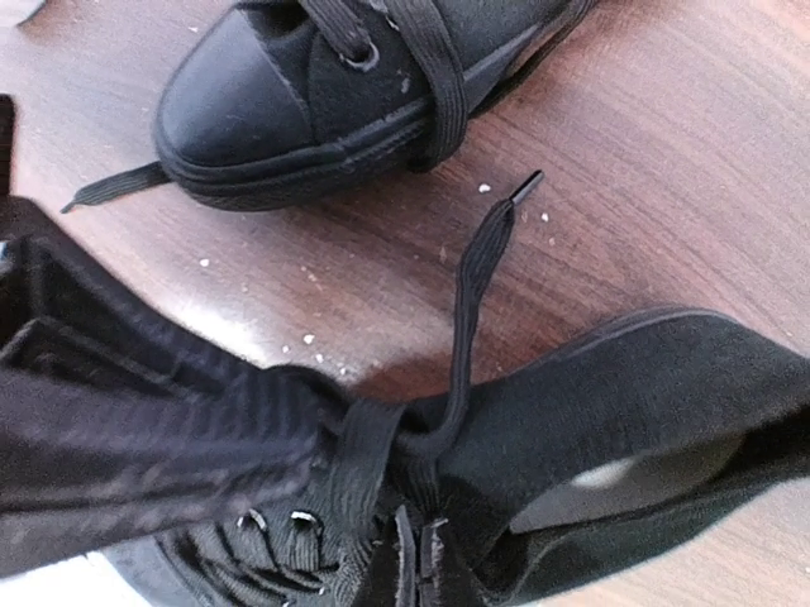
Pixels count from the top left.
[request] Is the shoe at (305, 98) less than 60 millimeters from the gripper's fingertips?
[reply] No.
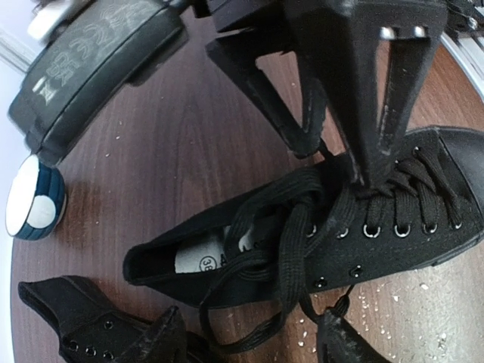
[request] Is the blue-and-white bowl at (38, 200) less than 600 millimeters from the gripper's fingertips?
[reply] Yes.
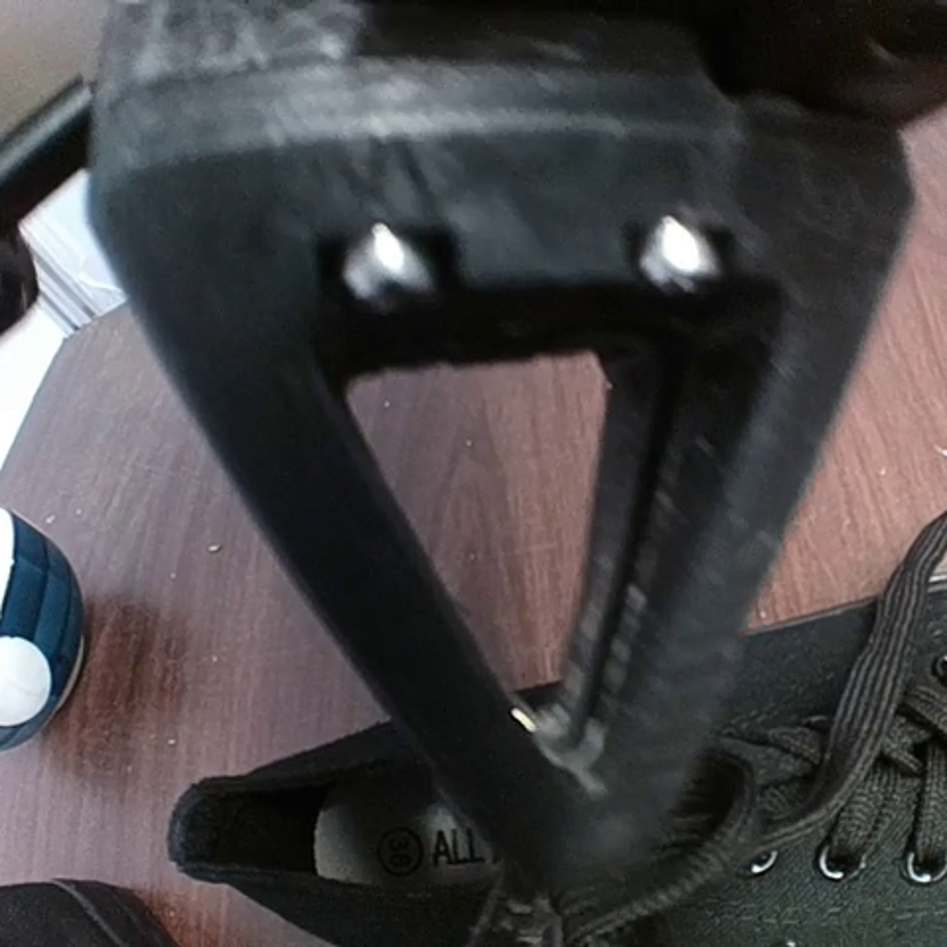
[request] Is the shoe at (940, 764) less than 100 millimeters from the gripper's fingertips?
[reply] Yes.
